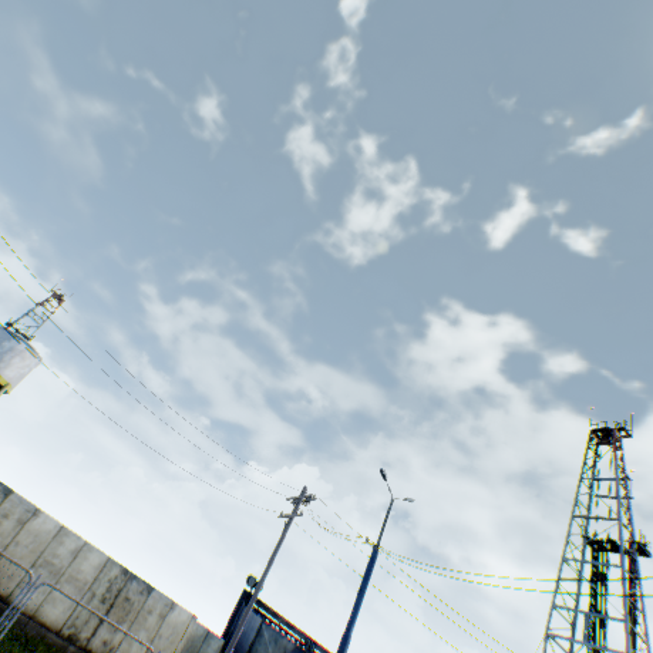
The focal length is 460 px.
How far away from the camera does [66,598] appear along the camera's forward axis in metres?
17.9

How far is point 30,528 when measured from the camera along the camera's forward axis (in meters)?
17.5

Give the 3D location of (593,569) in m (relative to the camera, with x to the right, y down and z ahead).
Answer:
(22.19, 20.22, 41.39)

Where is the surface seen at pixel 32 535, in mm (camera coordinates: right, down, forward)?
(-11570, 8059, 17486)

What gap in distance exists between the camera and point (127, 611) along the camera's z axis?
758 inches

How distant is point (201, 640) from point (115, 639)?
6779mm

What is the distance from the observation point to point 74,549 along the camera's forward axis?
1837 cm

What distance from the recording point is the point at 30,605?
1706 centimetres

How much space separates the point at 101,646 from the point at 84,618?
4.46 ft

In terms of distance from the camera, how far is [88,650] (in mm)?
18049

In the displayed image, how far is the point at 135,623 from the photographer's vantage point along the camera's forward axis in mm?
19366

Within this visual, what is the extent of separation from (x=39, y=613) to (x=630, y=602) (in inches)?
1614

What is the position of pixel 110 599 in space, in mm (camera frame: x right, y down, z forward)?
(-9034, 11153, 18896)

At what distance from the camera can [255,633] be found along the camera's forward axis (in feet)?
86.1

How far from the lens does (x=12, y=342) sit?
32724mm

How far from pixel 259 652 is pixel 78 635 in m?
11.9
